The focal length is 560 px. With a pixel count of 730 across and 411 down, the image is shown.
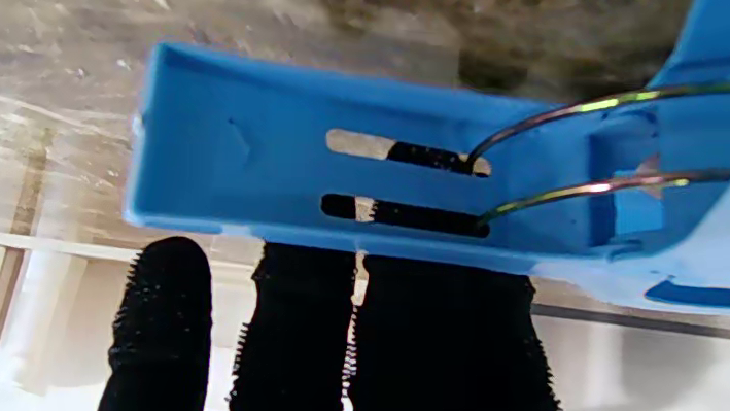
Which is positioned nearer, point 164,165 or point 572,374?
point 164,165

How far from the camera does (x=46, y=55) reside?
133 mm

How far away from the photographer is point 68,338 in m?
0.593

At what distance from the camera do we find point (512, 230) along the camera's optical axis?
10.0 cm

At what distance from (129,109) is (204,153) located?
7.6 centimetres

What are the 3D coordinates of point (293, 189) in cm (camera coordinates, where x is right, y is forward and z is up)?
(-1.2, 9.7, 0.3)

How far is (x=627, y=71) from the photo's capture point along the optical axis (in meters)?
0.097

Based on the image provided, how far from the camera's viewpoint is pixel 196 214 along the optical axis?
3.60 inches

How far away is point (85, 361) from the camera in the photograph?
0.579 meters

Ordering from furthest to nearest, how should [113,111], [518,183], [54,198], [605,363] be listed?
[605,363] → [54,198] → [113,111] → [518,183]

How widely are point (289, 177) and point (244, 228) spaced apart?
12 mm

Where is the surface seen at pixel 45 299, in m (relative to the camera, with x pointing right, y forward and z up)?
(-0.335, 0.600, -0.100)

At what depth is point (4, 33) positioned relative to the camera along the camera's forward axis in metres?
0.126

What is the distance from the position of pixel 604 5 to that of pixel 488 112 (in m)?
0.030

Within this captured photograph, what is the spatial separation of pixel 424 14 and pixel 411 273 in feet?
0.150

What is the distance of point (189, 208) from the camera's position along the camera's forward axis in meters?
0.091

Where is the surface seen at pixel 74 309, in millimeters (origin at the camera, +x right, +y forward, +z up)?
(-306, 601, -111)

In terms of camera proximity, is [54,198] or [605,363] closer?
[54,198]

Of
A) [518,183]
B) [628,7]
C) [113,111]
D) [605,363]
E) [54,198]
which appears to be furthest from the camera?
[605,363]

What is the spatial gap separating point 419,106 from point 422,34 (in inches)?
0.52

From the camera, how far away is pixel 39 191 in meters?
0.299

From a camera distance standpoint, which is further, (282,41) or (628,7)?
(282,41)

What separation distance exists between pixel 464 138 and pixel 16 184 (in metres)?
0.270
